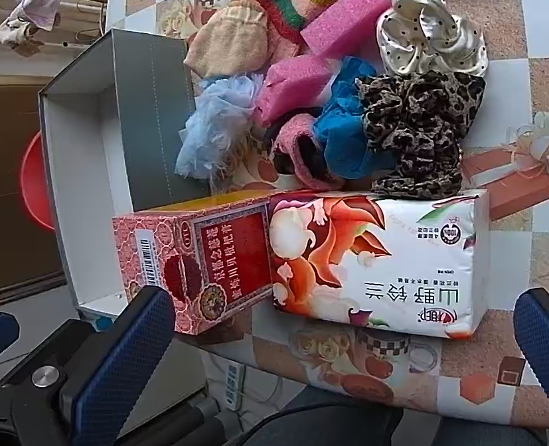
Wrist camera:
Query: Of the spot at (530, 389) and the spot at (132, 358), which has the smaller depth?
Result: The spot at (132, 358) is nearer.
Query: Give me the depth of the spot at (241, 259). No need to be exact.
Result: 0.29 m from the camera.
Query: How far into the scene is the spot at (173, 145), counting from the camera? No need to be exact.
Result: Estimated at 0.39 m.
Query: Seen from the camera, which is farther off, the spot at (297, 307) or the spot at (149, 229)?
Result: The spot at (297, 307), by depth.
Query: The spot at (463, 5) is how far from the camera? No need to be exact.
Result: 0.24 m or so.
